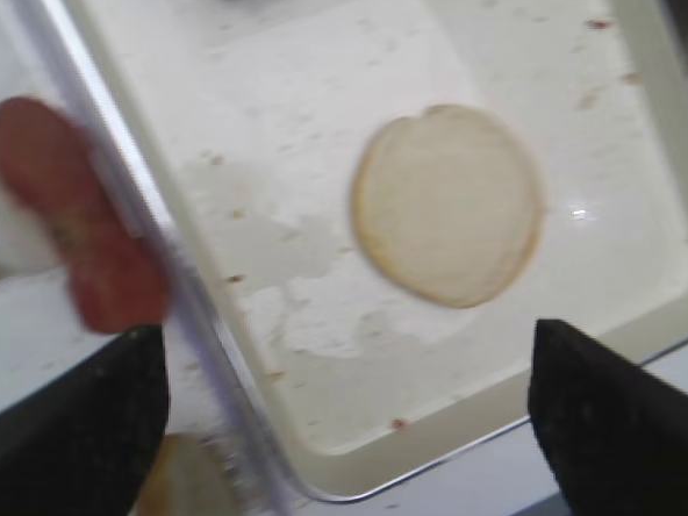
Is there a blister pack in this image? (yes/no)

no

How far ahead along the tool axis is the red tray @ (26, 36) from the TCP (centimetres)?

not visible

Give the pixel coordinates of the tray.

(624, 317)

